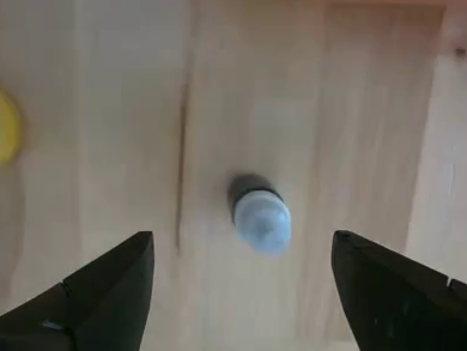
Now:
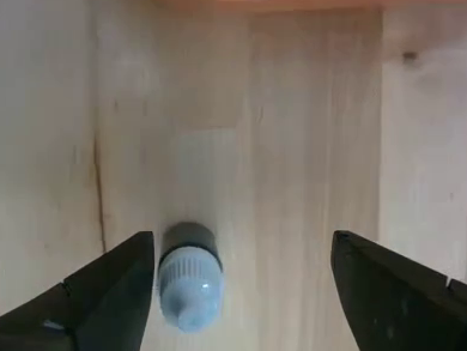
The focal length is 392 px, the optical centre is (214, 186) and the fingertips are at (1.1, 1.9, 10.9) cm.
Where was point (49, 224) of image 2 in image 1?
[136, 166]
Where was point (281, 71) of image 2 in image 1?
[351, 53]
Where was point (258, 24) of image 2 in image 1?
[332, 11]
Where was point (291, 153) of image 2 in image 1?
[348, 125]
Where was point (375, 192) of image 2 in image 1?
[415, 166]
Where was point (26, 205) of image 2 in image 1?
[119, 148]
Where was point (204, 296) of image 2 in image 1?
[281, 225]
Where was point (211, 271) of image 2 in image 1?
[283, 209]
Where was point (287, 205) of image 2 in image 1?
[339, 169]
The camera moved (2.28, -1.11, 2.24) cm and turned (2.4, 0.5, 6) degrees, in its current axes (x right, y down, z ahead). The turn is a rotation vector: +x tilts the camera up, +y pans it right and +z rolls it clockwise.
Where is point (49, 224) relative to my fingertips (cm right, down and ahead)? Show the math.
Match in image 1: (136, 166)
Lens distortion: small
Corrected for the turn = (136, 166) rotated by (-2.4, -0.5, -6) degrees = (132, 191)
Shift in x = 132 - 49 = 83 px
Pixels from centre = 132 - 214 = -82 px
Depth = (focal length · move right - pixels from centre · move ahead) / shift = (392 · 2.28 - (-82) · 2.24) / 83 = (893.76 - (-183.68)) / 83 = 1077.44 / 83 = 13.0 cm
Right of the camera = (x - centre x) · depth / focal length = (49 - 214) · 13.0 / 392 = -5.5 cm
Down from the camera = (y - centre y) · depth / focal length = (224 - 186) · 13.0 / 392 = 1.3 cm
From the fingertips = (right, down, depth) - fingertips = (-5.5, 1.3, 13.0) - (1.1, 1.9, 10.9) = (-6.6, -0.6, 2.1) cm
Between the fingers? no
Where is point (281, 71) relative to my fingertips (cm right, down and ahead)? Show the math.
Match in image 1: (351, 53)
Lens distortion: small
Corrected for the turn = (351, 53) rotated by (-2.4, -0.5, -6) degrees = (332, 58)
Shift in x = 332 - 281 = 51 px
Pixels from centre = 332 - 214 = 118 px
Depth = (focal length · move right - pixels from centre · move ahead) / shift = (392 · 2.28 - 118 · 2.24) / 51 = (893.76 - 264.32) / 51 = 629.44 / 51 = 12.3 cm
Right of the camera = (x - centre x) · depth / focal length = (281 - 214) · 12.3 / 392 = 2.1 cm
Down from the camera = (y - centre y) · depth / focal length = (71 - 186) · 12.3 / 392 = -3.6 cm
From the fingertips = (right, down, depth) - fingertips = (2.1, -3.6, 12.3) - (1.1, 1.9, 10.9) = (1.0, -5.5, 1.4) cm
Between the fingers? no
